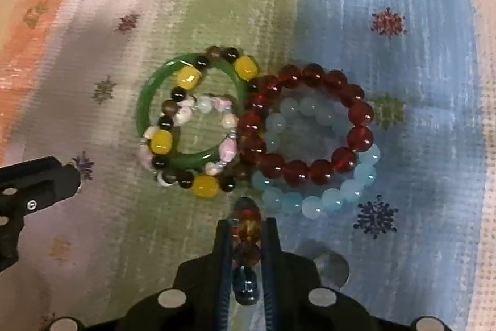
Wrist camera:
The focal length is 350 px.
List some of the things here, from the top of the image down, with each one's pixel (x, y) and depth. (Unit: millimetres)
1. red bead bracelet: [270, 89]; 194 mm
2. green jade bangle: [194, 161]; 200 mm

